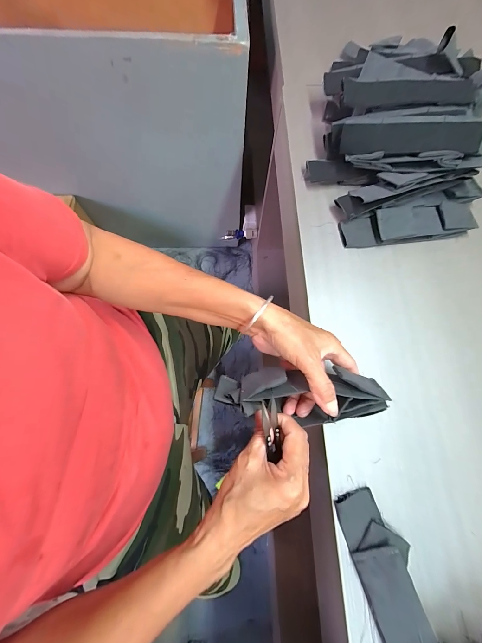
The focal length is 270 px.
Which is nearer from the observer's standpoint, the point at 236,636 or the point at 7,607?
the point at 7,607

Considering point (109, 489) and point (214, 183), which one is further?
point (214, 183)

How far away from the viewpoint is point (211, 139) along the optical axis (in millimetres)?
719

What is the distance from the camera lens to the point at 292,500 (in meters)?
0.229

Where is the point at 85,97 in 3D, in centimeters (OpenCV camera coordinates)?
(-36.9, -53.3, 63.0)

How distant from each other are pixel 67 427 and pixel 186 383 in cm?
23.5

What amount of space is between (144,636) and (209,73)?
0.871 metres

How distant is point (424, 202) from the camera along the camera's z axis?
15.92 inches

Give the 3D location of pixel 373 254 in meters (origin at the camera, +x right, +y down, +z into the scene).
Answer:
(0.196, -0.100, 0.399)

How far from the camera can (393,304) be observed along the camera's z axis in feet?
1.269

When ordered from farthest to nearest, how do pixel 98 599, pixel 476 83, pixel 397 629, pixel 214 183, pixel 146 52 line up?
pixel 214 183 > pixel 146 52 > pixel 476 83 > pixel 397 629 > pixel 98 599

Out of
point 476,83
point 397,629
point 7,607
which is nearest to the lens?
point 7,607

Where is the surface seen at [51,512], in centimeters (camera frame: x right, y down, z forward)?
(-13.6, 13.7, 19.6)

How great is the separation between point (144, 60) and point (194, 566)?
2.775 feet

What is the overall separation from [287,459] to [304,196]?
0.370 m

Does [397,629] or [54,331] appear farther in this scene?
[397,629]

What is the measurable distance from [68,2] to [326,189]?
101.0 centimetres

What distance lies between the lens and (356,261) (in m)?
0.399

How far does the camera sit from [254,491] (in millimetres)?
232

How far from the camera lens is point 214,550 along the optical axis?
0.755 feet

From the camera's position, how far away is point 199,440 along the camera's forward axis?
3.239ft

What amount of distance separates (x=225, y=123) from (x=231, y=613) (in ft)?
4.688

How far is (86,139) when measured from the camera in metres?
0.711
